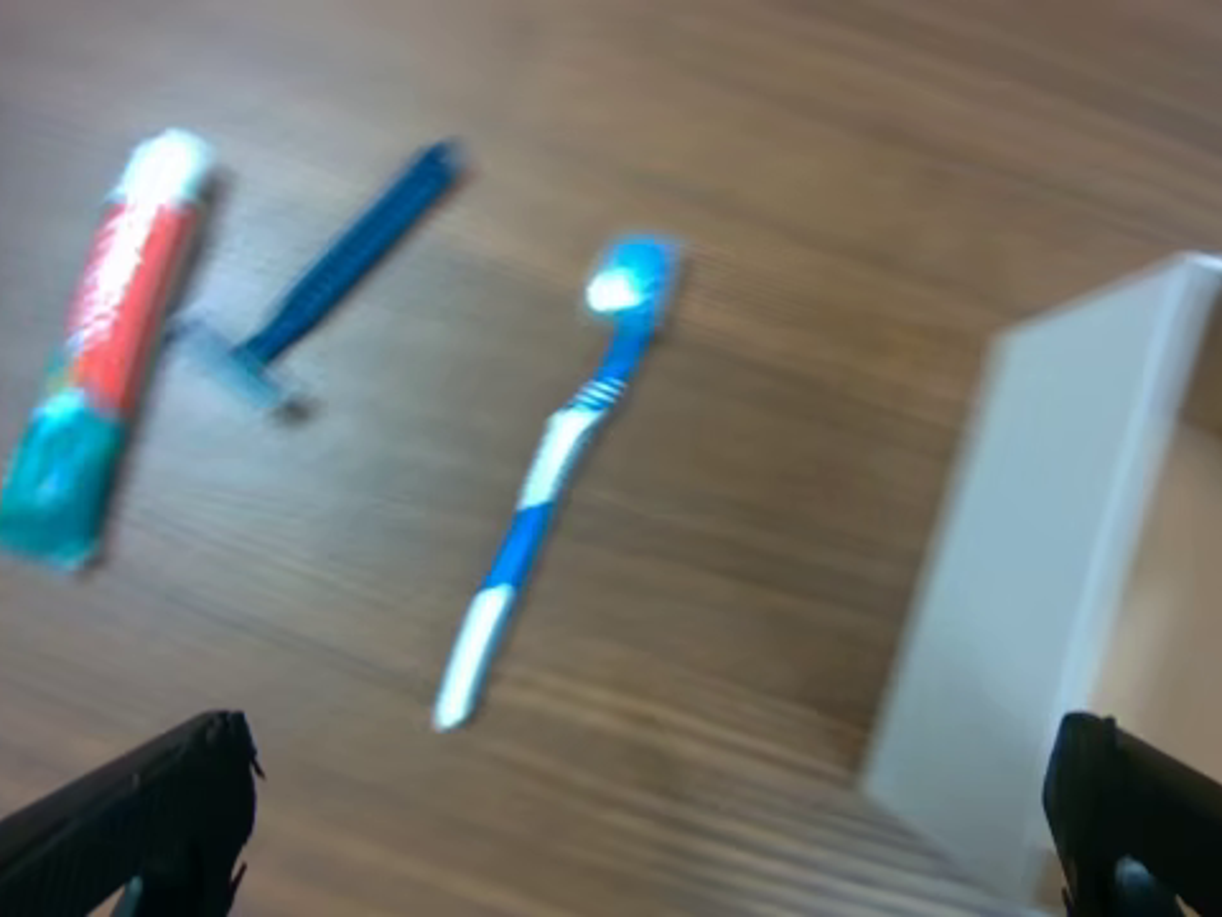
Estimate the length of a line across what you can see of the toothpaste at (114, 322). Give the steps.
Real size ≈ 15.0 cm
Edge pixels: (35, 559), (178, 131)
Size in the image = √((178 − 35)² + (559 − 131)²) = 451 px
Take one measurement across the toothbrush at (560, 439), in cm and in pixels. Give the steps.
Real size ≈ 19.1 cm
Edge pixels: (433, 721), (654, 234)
Size in the image = √((654 − 433)² + (721 − 234)²) = 535 px
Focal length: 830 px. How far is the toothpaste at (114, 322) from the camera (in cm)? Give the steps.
Distance from the camera = focal length × real size / size in the image = 830 × 15.0 / 451 = 27.6 cm
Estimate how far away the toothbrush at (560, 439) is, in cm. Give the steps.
Distance from the camera = focal length × real size / size in the image = 830 × 19.1 / 535 = 29.6 cm
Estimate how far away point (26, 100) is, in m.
0.29
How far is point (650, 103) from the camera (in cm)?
31.8
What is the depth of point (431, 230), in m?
0.30
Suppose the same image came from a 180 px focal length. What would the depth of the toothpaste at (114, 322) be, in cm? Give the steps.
Distance from the camera = focal length × real size / size in the image = 180 × 15.0 / 451 = 6.0 cm
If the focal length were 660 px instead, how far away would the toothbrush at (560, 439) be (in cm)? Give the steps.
Distance from the camera = focal length × real size / size in the image = 660 × 19.1 / 535 = 23.6 cm
